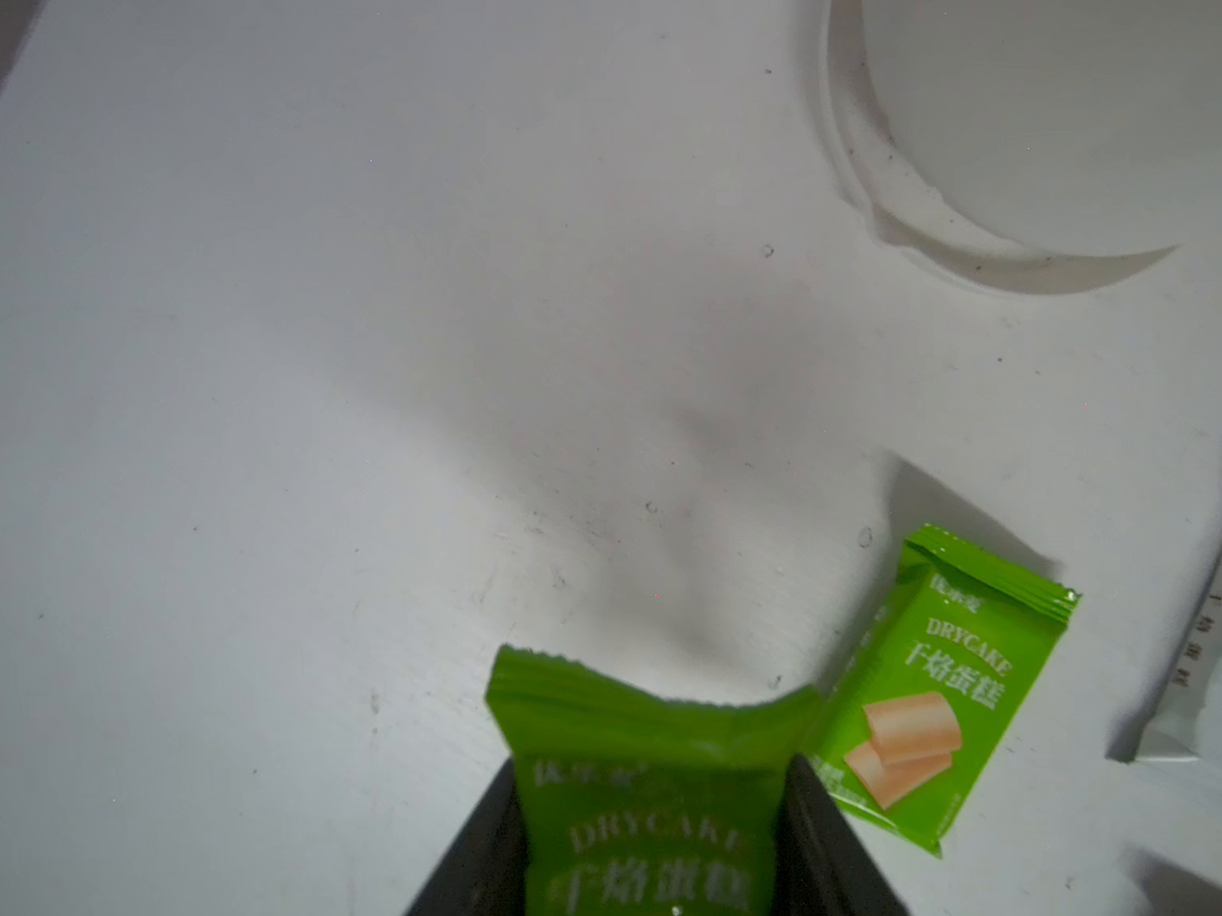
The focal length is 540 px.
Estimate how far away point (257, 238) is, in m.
0.155
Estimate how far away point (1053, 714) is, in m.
0.160
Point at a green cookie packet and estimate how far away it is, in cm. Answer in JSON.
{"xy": [945, 665], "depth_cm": 14.5}
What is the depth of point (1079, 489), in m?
0.157
